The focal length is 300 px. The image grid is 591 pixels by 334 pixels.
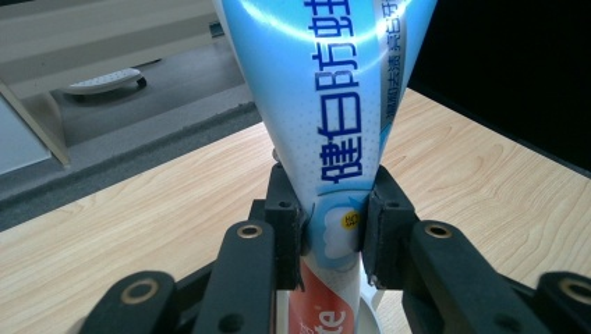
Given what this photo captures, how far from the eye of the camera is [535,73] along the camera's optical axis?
3.625 feet

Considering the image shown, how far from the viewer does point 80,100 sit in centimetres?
171.1

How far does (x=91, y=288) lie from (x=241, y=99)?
1440 mm

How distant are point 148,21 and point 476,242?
1379 mm

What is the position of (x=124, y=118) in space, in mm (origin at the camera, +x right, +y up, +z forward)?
(-884, 250, 1555)

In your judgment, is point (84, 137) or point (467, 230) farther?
point (84, 137)

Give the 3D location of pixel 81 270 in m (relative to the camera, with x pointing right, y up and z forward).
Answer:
(-0.211, -0.102, 0.295)

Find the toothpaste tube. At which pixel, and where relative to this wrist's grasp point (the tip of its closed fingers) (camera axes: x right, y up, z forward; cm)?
(328, 118), offset (-0.2, 1.9, -4.2)

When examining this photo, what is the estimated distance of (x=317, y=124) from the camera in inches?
2.83

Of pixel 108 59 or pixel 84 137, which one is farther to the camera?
pixel 84 137

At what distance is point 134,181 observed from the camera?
0.379 m

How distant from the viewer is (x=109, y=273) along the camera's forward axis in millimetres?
291

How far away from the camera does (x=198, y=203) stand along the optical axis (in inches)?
13.74

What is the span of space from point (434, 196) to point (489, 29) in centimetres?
114.2

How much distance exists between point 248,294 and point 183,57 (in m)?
2.280

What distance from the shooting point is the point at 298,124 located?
7.2 cm

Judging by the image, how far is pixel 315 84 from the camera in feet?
0.223

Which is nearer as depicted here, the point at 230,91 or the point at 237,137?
the point at 237,137
